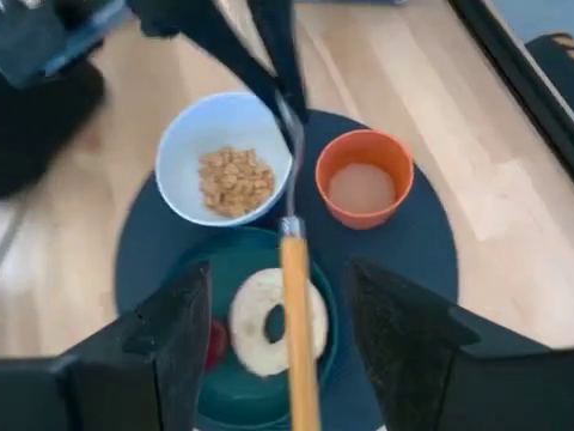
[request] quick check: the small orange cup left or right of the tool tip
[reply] Right
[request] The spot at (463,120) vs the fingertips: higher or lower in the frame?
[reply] Higher
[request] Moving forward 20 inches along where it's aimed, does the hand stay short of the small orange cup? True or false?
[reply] False
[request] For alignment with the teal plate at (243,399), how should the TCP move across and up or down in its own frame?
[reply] 0.1 inches to the left, then 10.3 inches down
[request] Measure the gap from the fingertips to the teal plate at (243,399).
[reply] 13.2 inches
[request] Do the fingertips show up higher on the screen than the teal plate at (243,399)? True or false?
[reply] True
